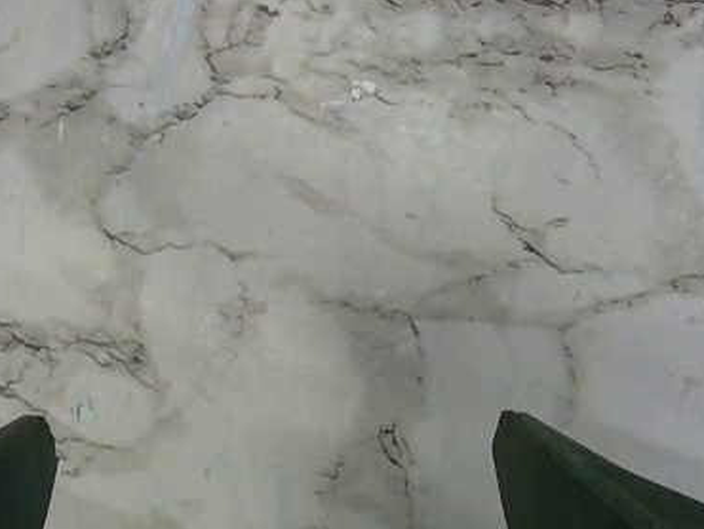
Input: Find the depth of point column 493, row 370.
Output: ~20.9 centimeters.
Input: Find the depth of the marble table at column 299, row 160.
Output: ~22.3 centimeters.
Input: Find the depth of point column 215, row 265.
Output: ~23.1 centimeters.
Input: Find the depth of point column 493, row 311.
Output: ~20.9 centimeters.
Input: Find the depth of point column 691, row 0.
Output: ~19.4 centimeters.
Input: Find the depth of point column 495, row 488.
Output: ~20.9 centimeters.
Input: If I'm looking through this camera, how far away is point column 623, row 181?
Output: ~19.9 centimeters.
